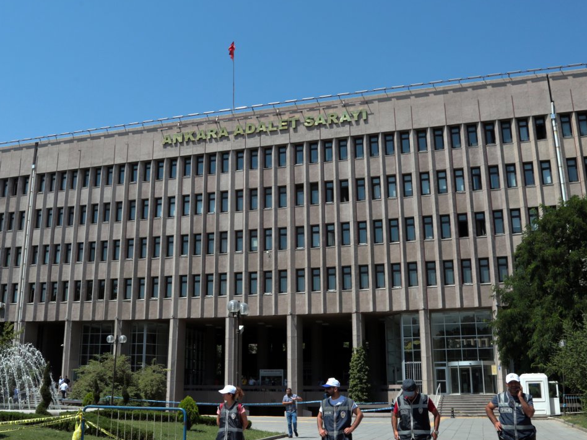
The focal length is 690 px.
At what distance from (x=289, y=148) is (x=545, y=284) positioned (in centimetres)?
2180

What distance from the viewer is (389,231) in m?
47.8

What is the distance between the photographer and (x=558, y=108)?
153ft

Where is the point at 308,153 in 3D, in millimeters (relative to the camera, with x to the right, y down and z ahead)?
(1084, -4931, 50735)

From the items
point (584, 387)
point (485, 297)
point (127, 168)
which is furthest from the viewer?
point (127, 168)

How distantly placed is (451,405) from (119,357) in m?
20.6

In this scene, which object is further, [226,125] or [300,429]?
[226,125]

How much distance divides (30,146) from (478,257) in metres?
37.9

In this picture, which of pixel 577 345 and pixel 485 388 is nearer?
pixel 577 345

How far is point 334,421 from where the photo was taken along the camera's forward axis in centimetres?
1001

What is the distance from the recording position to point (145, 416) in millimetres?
21038

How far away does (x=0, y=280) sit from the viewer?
5584cm

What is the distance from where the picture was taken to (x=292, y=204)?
165ft

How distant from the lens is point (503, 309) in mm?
41095

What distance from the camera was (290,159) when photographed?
50.8 meters

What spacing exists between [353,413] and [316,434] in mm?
16659

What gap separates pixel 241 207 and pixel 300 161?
18.5ft

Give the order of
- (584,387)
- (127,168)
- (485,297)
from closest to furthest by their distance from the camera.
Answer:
1. (584,387)
2. (485,297)
3. (127,168)

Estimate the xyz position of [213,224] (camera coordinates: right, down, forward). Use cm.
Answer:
(-610, 32, 5197)

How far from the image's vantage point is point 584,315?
29.6 meters

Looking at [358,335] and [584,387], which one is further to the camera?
[358,335]

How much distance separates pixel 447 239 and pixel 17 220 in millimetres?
35212

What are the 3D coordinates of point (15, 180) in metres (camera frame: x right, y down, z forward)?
(-24.06, -3.42, 57.90)
